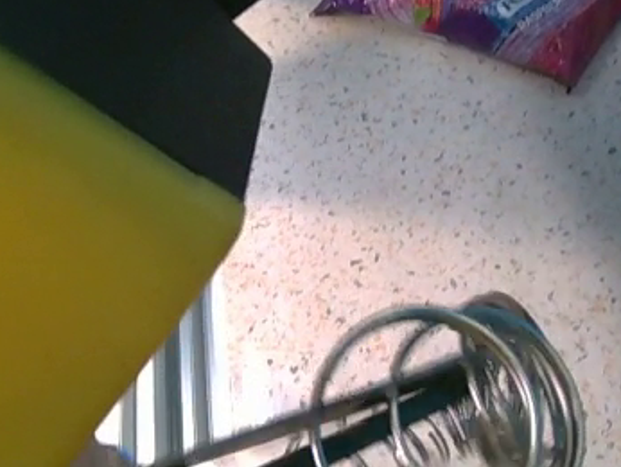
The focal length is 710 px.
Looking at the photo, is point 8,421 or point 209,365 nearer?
point 8,421

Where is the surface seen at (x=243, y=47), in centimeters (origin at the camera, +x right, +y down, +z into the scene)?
(-0.7, -2.0, 7.5)

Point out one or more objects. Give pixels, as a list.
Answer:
- keyring (447, 422)

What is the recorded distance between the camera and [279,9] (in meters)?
0.44

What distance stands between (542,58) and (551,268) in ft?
0.34

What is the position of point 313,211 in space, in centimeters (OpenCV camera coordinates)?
(0.1, -1.1, 35.4)

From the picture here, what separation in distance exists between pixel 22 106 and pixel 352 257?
11.44 inches

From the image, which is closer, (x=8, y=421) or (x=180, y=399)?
(x=8, y=421)

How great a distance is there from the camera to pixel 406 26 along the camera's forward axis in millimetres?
398

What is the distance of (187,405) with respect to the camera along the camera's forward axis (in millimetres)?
322

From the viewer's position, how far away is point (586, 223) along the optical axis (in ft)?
1.00

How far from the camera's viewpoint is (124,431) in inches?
12.82

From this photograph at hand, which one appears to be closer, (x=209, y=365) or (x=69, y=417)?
(x=69, y=417)

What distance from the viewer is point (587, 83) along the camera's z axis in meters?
0.34

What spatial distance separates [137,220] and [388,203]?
294 millimetres

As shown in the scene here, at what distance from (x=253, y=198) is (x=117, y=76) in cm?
31.7

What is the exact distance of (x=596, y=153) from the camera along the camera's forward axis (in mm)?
319

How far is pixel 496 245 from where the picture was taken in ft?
1.02
